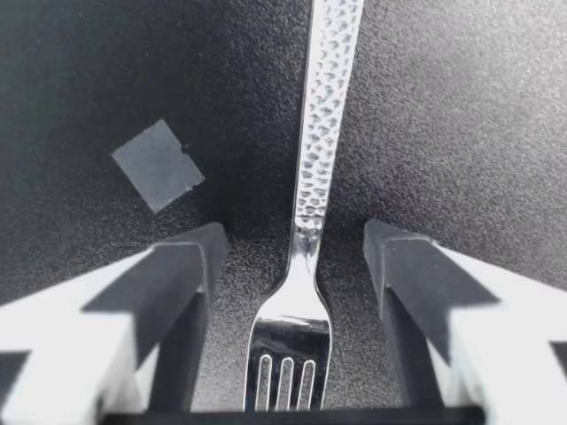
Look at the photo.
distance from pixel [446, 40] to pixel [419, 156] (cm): 3.1
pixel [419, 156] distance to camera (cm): 15.3
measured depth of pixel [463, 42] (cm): 14.5
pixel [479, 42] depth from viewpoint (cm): 14.5
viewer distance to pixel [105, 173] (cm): 15.4
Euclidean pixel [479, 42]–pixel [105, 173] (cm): 10.5
